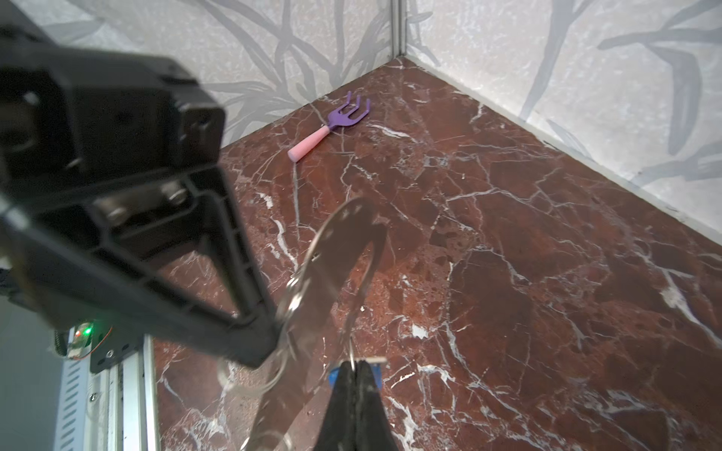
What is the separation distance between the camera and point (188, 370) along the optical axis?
1.139ft

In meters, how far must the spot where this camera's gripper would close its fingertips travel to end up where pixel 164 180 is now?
0.098

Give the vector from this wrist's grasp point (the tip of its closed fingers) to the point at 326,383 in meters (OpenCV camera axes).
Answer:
(-0.030, 0.128, 0.216)

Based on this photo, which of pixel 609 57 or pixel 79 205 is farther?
pixel 609 57

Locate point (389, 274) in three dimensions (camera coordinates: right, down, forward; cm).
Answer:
(5.5, 6.4, 36.9)

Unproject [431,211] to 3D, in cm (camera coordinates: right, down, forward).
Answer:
(12.9, -2.4, 41.2)

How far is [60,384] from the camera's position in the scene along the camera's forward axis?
0.366m

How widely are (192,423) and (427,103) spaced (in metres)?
0.649

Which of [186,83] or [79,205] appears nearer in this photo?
[79,205]

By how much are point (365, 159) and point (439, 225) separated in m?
0.193

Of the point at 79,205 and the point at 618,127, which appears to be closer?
the point at 79,205

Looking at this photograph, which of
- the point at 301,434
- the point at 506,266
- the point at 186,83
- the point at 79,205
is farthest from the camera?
the point at 506,266

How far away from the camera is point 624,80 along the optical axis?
13.94 inches

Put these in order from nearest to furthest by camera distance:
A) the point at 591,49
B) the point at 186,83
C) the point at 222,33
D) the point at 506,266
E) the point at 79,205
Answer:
the point at 79,205 → the point at 186,83 → the point at 506,266 → the point at 591,49 → the point at 222,33

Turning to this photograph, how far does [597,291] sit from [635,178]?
212mm

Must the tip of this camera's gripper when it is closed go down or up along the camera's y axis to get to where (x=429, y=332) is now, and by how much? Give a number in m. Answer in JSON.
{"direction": "down", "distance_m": 0.074}

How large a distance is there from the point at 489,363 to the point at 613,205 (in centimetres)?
29.1

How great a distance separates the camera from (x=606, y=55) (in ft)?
1.172

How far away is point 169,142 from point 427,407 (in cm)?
32.6

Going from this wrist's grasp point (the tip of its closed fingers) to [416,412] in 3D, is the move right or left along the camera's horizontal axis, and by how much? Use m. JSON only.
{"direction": "right", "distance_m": 0.073}

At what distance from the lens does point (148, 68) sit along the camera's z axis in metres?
0.089

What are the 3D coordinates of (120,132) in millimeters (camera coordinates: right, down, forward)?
(-77, -30, 85)

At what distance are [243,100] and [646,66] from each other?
2.348 feet

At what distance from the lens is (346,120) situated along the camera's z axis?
56.1cm

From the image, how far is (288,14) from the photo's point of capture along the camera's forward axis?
55.3cm

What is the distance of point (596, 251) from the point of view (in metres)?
0.336

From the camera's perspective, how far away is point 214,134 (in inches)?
4.22
